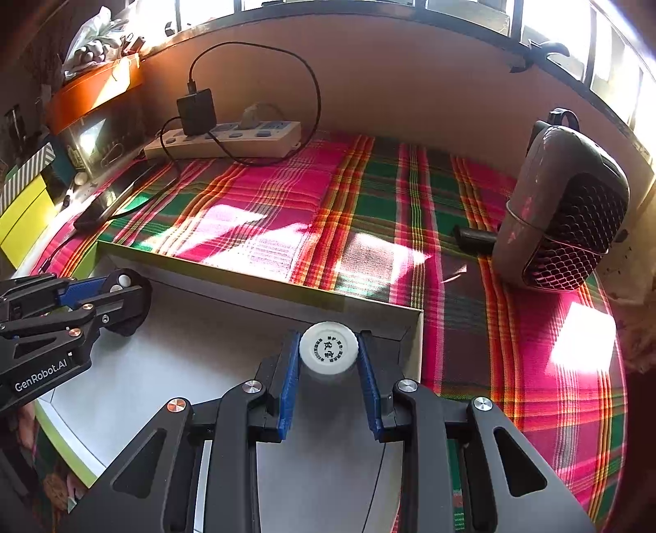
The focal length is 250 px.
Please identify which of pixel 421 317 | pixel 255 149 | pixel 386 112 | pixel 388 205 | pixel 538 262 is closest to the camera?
pixel 421 317

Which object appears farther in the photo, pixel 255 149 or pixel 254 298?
pixel 255 149

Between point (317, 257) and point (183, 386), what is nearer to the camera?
point (183, 386)

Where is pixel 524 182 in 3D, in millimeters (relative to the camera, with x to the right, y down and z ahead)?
(132, -62, 121)

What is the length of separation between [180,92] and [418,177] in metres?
0.46

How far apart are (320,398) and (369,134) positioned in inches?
14.16

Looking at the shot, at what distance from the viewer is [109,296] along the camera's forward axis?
11.3cm

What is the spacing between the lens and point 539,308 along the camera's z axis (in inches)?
6.05

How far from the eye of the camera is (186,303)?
0.491 ft

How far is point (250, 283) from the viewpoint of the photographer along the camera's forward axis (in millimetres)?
127

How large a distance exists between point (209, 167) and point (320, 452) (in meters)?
0.32

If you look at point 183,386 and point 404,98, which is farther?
point 404,98

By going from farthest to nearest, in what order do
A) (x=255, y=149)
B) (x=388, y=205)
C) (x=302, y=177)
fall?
(x=255, y=149)
(x=302, y=177)
(x=388, y=205)

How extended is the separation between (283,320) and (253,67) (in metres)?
0.40

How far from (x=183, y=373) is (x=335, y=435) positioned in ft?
0.30

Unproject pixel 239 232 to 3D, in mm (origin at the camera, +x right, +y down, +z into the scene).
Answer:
(-70, -34, 195)

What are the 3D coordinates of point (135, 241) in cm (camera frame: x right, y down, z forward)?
(-18.2, -3.2, 18.9)

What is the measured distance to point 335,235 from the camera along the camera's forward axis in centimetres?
19.4

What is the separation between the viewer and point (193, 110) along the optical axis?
26.1cm

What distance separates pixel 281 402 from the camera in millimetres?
69

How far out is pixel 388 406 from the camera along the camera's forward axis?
6.8 centimetres

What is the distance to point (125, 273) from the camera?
0.14 metres

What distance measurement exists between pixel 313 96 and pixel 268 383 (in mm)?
388
